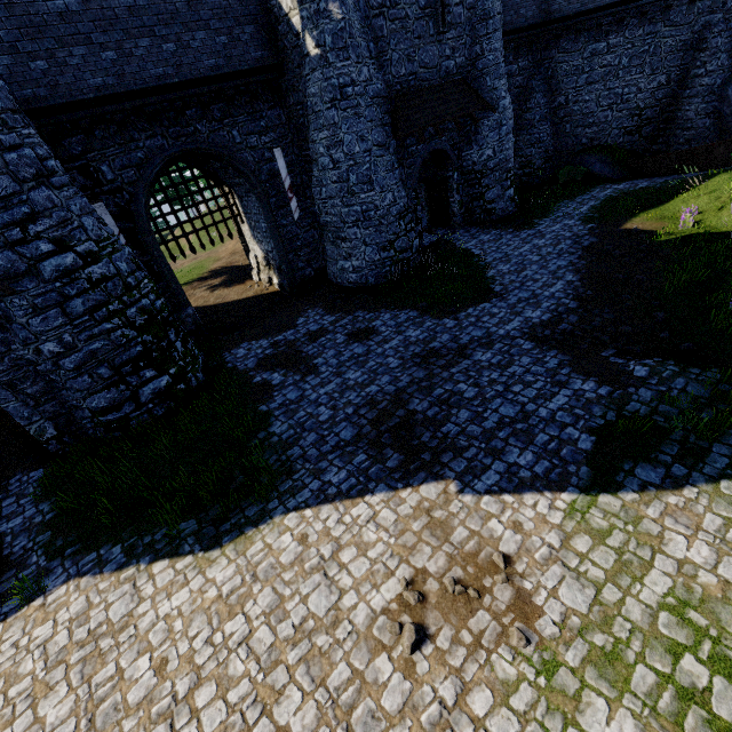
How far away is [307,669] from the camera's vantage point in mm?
5359

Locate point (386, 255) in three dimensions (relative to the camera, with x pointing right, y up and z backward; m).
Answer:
(0.87, 4.82, -15.98)

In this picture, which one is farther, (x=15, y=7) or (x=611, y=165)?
(x=611, y=165)

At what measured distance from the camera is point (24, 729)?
216 inches

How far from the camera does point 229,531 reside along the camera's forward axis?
25.2ft

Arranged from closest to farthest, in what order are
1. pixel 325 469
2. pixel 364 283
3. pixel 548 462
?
1. pixel 548 462
2. pixel 325 469
3. pixel 364 283

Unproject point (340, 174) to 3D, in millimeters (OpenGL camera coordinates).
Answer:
(-1006, 7488, -14305)

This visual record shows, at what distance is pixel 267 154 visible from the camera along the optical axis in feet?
50.8

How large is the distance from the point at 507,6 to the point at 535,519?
24.8m

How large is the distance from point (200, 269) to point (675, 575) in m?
27.9

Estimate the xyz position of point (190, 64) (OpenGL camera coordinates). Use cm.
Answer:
(-595, 1021, -1240)

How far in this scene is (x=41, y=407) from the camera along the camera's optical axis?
10656mm

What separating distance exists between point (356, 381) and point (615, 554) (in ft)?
23.8

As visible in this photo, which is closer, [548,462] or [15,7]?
[548,462]

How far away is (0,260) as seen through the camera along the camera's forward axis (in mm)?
8797

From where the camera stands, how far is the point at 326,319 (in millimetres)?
14734

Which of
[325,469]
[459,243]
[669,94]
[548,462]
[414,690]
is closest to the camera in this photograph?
[414,690]

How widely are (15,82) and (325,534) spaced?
1447 cm

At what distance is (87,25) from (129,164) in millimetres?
3528

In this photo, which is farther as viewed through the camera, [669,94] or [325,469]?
[669,94]

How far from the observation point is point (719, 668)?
4.52m

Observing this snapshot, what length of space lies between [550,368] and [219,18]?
15715mm

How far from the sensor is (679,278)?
1180 centimetres
